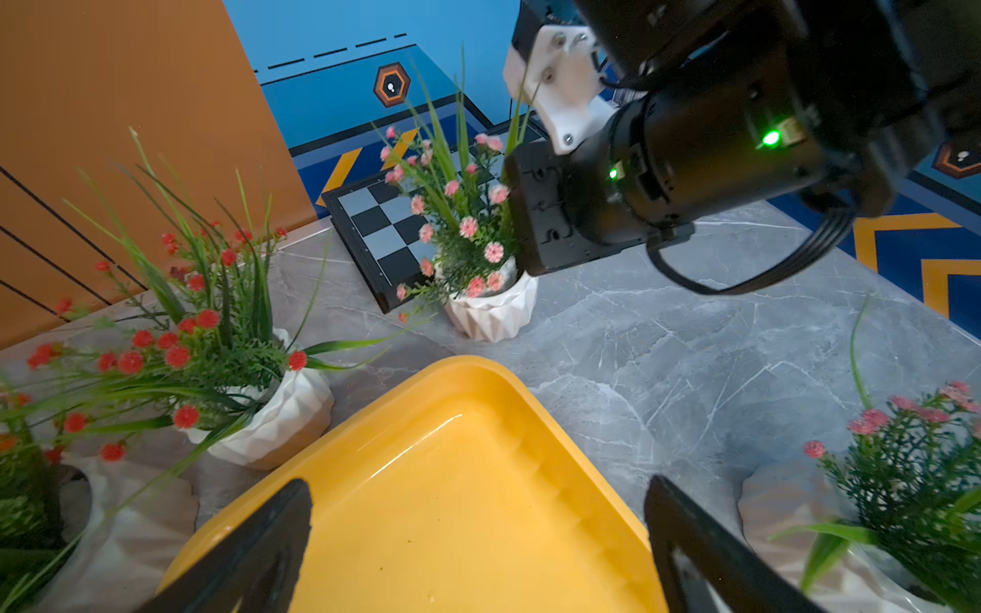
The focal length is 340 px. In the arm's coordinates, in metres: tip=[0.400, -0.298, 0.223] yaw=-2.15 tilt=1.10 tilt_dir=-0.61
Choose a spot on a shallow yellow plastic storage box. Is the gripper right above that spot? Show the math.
Shallow yellow plastic storage box: at (468, 514)
Where the gripper would land: (466, 542)
Offset right in the image ≈ 0.001 m
Offset up in the image ≈ 0.019 m
Image right, in the arm's axes = (cos(yaw), sin(yaw)) = (cos(-2.15), sin(-2.15)) = (-0.547, -0.837)
Image up, in the arm's axes = (-sin(yaw), cos(yaw)) = (0.837, -0.547)
Move = offset right * image right + offset up * image up = 0.001 * (-0.547, -0.837) + 0.019 * (0.837, -0.547) = (0.015, -0.011) m
Target = tip + move = (0.400, -0.298) + (0.015, -0.011) = (0.415, -0.309) m
Distance to move = sqrt(0.015^2 + (-0.011)^2) = 0.019 m
Lined up (within 0.02 m)? 0.019 < 0.02, so yes
